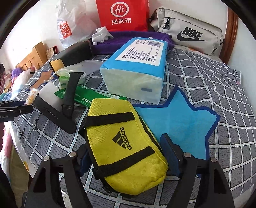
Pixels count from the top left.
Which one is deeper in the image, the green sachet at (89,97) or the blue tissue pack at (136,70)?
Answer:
the green sachet
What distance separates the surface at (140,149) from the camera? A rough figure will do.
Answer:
86 millimetres
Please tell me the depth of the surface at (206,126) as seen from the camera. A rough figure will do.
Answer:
112 millimetres
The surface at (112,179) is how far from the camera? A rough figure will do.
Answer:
63 millimetres
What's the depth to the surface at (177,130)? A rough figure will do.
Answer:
119 millimetres
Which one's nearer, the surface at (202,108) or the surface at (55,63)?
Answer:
the surface at (202,108)
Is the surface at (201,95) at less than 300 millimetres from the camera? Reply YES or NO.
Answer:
YES
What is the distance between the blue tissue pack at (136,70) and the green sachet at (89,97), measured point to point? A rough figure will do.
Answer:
86 millimetres
